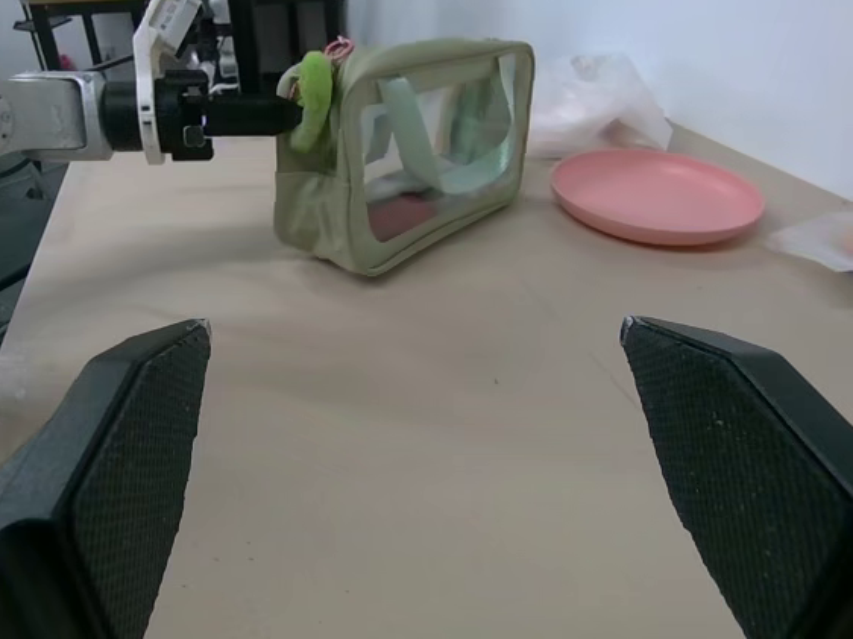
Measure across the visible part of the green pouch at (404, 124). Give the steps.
Actual size ≈ 16.4 cm
Endpoints: (399, 261), (408, 44)
Apparent size = √((408 - 399)² + (261 - 44)²) = 217 px
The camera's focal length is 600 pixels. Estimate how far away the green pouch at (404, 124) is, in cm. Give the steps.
Depth = focal length × actual size / apparent size = 600 × 16.4 / 217 = 45.3 cm
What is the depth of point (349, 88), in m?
0.399
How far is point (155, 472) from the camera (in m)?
0.076
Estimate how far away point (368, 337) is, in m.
0.411
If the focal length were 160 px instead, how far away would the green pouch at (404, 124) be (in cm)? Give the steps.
Depth = focal length × actual size / apparent size = 160 × 16.4 / 217 = 12.1 cm
